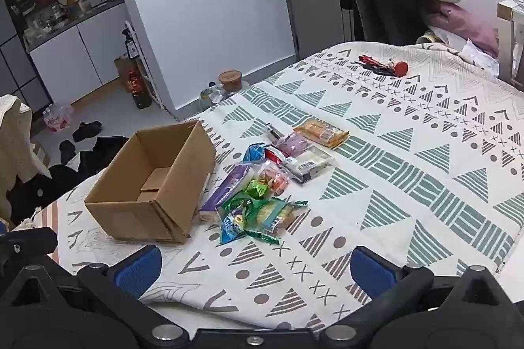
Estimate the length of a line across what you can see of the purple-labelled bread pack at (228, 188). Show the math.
Physical size ≈ 11.7 cm
Edges: (204, 221), (248, 164)
Size in the image = √((248 - 204)² + (221 - 164)²) = 72 px
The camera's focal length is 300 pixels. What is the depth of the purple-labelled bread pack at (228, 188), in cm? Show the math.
Depth = focal length × physical size / size in the image = 300 × 11.7 / 72 = 48.8 cm
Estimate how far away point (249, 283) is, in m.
0.35
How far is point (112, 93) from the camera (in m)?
2.35
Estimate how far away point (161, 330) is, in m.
0.06
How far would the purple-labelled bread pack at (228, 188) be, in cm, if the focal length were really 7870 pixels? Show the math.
Depth = focal length × physical size / size in the image = 7870 × 11.7 / 72 = 1278.9 cm
